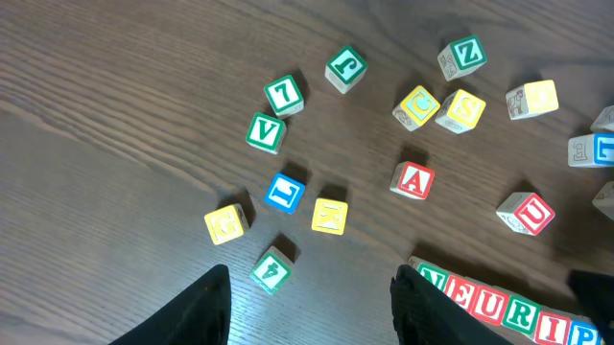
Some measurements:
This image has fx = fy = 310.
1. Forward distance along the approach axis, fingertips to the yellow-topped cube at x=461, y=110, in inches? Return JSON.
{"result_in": 8.8}
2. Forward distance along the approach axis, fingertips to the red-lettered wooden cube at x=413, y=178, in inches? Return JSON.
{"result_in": 7.6}
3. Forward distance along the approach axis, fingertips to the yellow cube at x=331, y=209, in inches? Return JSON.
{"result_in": 7.0}
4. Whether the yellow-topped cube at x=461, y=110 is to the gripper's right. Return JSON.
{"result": true}
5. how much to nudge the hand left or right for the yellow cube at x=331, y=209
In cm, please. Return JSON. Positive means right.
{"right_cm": 2.1}
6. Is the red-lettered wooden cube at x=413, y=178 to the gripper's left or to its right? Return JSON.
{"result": "right"}
